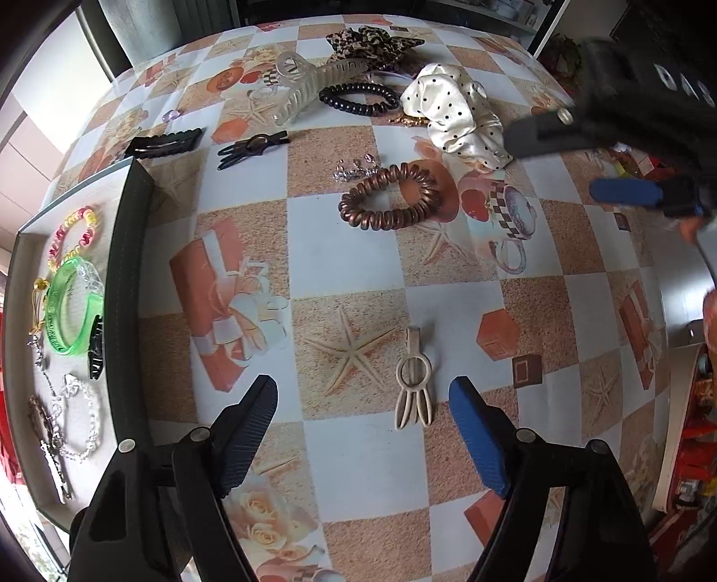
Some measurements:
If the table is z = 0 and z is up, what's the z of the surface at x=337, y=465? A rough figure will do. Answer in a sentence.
It's 0 mm up.
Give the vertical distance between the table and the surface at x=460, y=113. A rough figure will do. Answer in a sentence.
It's 42 mm up.
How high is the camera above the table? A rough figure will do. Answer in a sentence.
It's 147 mm up.
